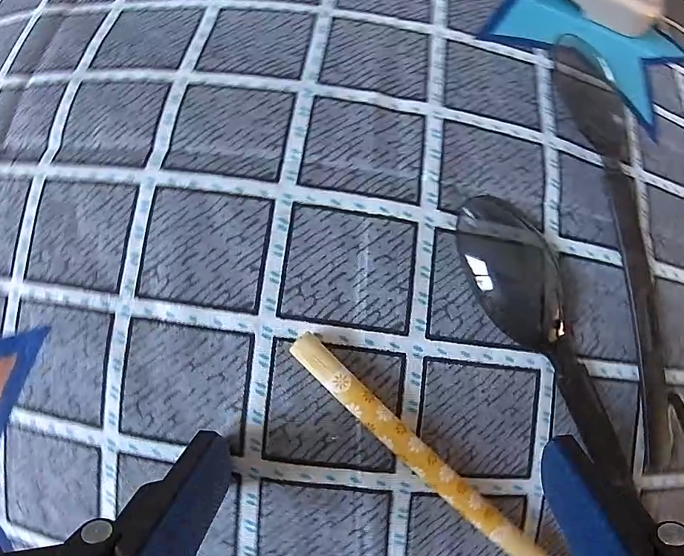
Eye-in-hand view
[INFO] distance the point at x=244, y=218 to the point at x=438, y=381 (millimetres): 73
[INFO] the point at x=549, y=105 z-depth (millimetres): 153
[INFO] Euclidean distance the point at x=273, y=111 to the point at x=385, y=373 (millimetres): 89
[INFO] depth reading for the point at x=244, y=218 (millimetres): 132
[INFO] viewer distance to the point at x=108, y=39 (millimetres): 144
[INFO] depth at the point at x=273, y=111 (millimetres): 141
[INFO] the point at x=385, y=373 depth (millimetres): 127
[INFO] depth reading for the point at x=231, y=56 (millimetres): 146
